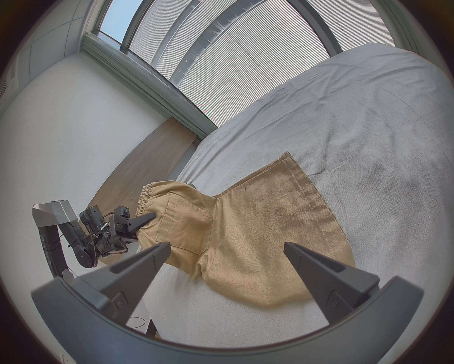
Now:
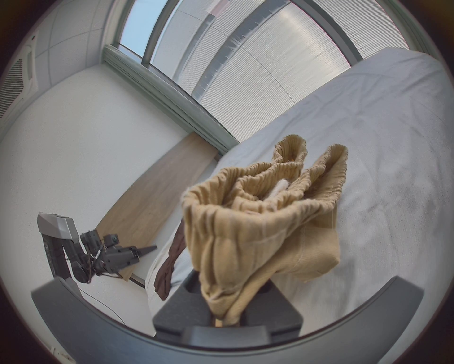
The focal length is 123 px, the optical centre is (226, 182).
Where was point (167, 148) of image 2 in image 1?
[146, 135]
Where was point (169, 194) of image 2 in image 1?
[149, 179]
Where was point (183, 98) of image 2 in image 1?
[162, 84]
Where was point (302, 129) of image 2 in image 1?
[272, 113]
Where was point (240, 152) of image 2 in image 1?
[217, 136]
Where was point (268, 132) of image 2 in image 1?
[243, 117]
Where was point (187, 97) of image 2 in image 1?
[165, 82]
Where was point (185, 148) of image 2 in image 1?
[163, 134]
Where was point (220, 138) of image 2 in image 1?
[198, 123]
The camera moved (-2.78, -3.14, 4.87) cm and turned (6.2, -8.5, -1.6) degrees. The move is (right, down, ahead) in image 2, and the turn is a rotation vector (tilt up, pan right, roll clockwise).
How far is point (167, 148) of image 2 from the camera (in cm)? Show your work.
In image 1: (146, 135)
Lens distortion: too large to triangulate
Depth by eye ≈ 117.7 cm
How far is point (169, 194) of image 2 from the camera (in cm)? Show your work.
In image 1: (149, 179)
Lens distortion: too large to triangulate
Depth by eye ≈ 96.4 cm
